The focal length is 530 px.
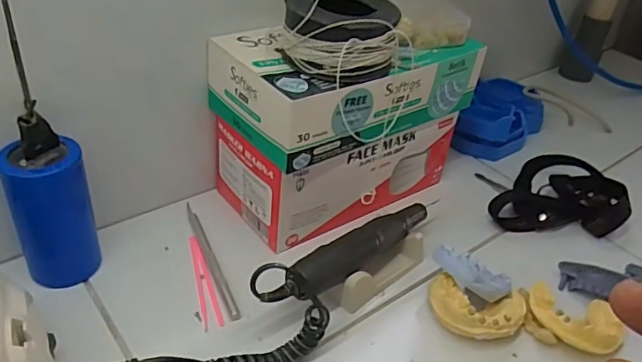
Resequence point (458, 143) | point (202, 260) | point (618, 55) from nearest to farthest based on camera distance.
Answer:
point (202, 260) → point (458, 143) → point (618, 55)

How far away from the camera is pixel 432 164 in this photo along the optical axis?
19.86 inches

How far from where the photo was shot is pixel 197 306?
1.269 ft

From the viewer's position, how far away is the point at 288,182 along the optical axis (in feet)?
1.302

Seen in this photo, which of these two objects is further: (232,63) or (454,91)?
(454,91)

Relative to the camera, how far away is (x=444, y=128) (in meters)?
0.482

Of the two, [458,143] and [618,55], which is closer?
[458,143]

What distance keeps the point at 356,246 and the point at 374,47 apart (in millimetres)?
141

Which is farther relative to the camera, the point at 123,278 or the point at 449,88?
the point at 449,88

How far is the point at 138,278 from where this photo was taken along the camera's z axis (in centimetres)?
40.2

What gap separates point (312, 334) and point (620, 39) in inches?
31.24

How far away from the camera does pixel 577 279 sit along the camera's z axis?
42.8 cm

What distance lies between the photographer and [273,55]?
1.289ft

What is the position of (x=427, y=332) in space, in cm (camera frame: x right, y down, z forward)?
(7.7, 10.9, 38.2)

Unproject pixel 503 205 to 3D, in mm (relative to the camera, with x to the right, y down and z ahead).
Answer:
(167, 22, 482)

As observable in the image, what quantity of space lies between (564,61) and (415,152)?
1.400 ft

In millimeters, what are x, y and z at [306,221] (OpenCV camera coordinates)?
(-12, 33, 431)

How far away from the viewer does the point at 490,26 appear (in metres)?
0.813

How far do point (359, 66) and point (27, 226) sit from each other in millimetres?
249

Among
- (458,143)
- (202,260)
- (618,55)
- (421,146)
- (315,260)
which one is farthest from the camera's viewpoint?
(618,55)

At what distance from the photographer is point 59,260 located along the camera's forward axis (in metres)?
0.380

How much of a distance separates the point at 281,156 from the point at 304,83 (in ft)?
0.176

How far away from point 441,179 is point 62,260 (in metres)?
0.351
